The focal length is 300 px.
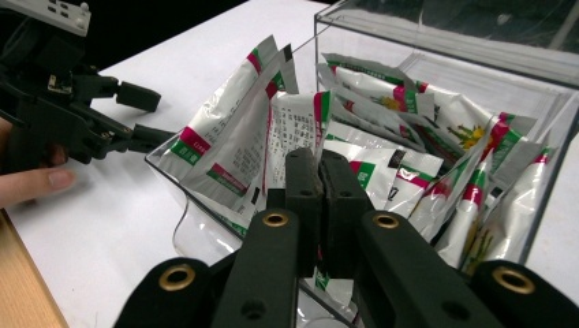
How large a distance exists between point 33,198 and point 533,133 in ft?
1.166

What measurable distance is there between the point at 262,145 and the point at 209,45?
0.322 metres

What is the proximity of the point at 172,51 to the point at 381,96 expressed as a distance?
357 millimetres

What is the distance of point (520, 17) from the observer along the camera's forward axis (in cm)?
27.4

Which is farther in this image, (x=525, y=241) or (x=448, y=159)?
(x=448, y=159)

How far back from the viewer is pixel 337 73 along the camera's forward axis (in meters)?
0.197

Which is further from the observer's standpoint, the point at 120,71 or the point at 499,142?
the point at 120,71

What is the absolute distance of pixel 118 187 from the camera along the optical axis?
0.858 feet

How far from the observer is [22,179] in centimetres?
23.4

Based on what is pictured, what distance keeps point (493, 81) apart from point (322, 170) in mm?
119

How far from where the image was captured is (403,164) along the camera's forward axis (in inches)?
5.29

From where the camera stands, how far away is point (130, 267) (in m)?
0.210

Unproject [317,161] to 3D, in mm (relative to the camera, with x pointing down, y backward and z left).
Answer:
(-1, -109, -11)

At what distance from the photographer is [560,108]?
141mm

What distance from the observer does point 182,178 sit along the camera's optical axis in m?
0.137

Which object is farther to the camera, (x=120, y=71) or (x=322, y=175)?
(x=120, y=71)

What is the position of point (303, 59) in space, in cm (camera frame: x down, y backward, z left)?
(-6.9, -19.3, -1.0)
